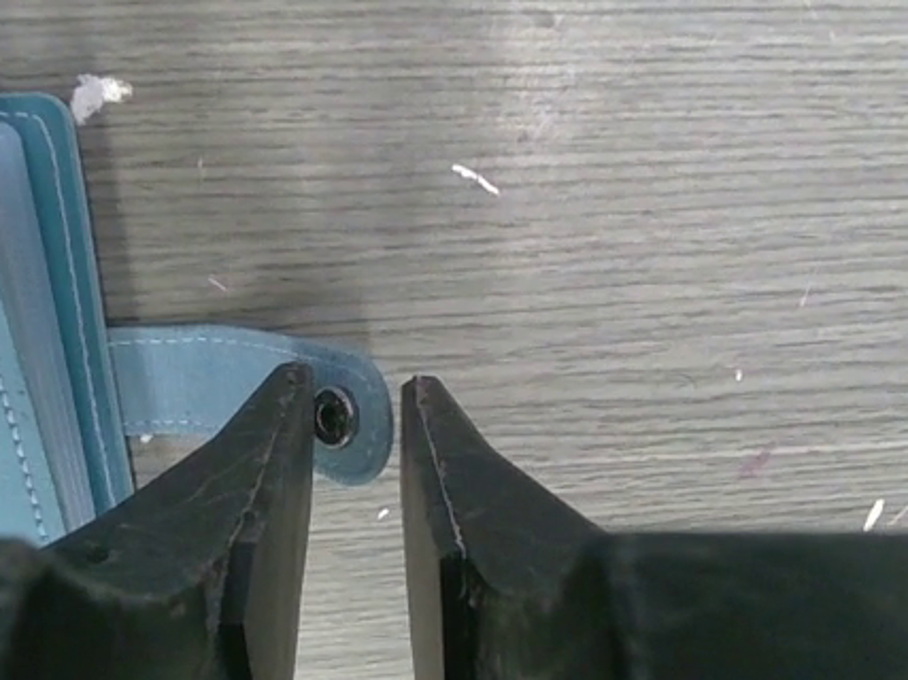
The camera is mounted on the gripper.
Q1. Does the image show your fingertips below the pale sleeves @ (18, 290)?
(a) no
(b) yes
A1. (b) yes

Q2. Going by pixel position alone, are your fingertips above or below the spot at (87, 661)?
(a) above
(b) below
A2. (a) above

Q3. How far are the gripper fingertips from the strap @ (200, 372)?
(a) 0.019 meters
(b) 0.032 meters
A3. (b) 0.032 meters

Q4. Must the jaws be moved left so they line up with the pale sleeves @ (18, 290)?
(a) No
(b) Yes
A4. (b) Yes

